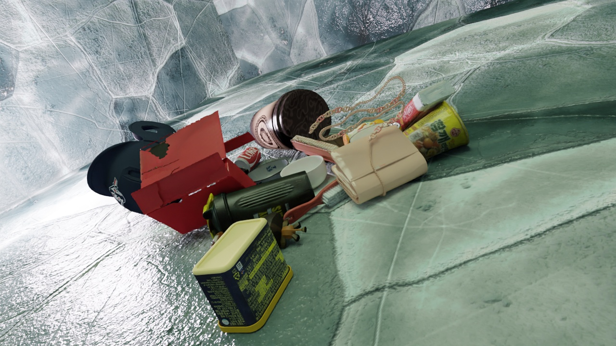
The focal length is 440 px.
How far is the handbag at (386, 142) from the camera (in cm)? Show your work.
Opposite edges: (309, 132), (404, 82)
True size across the line of sight: about 19.2 cm
Size in the image = sqrt((404 - 309)^2 + (132 - 82)^2) = 107 px
Depth = focal length * true size / size in the image = 440 * 19.2 / 107 = 79.0 cm
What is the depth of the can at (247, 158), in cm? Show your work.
Opposite edges: (258, 149), (239, 168)
True size across the line of sight: about 7.8 cm
Size in the image = sqrt((258 - 239)^2 + (168 - 149)^2) = 27 px
Depth = focal length * true size / size in the image = 440 * 7.8 / 27 = 127.1 cm
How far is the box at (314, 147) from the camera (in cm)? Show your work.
Opposite edges: (291, 141), (343, 144)
True size across the line of sight: about 12.3 cm
Size in the image = sqrt((343 - 291)^2 + (144 - 141)^2) = 52 px
Depth = focal length * true size / size in the image = 440 * 12.3 / 52 = 104.1 cm
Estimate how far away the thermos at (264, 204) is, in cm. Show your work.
Opposite edges: (203, 218), (310, 184)
True size across the line of sight: about 22.5 cm
Size in the image = sqrt((310 - 203)^2 + (218 - 184)^2) = 112 px
Depth = focal length * true size / size in the image = 440 * 22.5 / 112 = 88.4 cm
